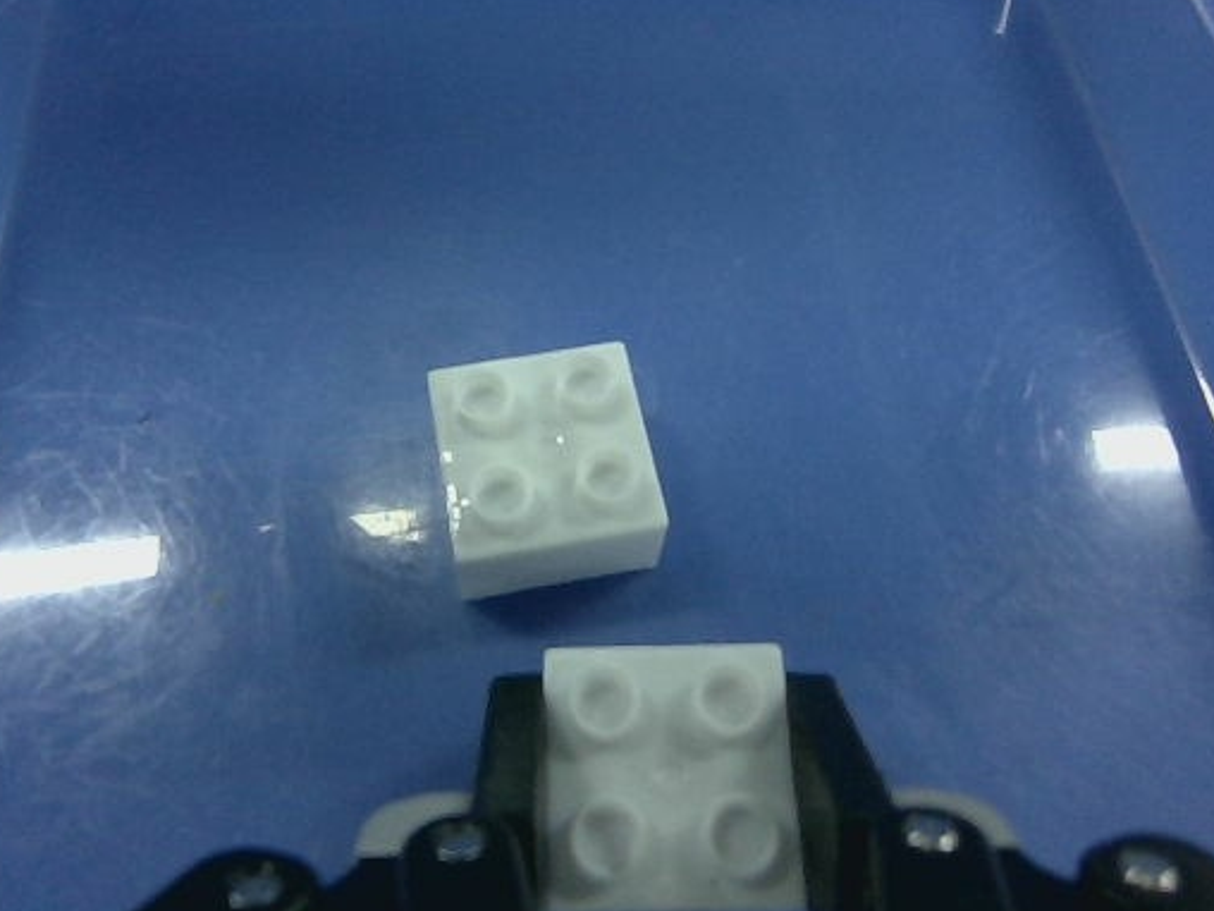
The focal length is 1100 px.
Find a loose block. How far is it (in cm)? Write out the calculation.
Location: (548, 467)
Opposite edges: (528, 358), (568, 579)
Size in pixels = √((568 − 528)² + (579 − 358)²) = 225 px
Physical size ≈ 3.5 cm
Depth = focal length × physical size / size in pixels = 1100 × 3.5 / 225 = 17.1 cm
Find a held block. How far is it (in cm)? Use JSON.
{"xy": [670, 773], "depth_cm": 13.9}
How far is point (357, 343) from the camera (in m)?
0.199
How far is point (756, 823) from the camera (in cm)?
13.6
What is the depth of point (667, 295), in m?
0.207
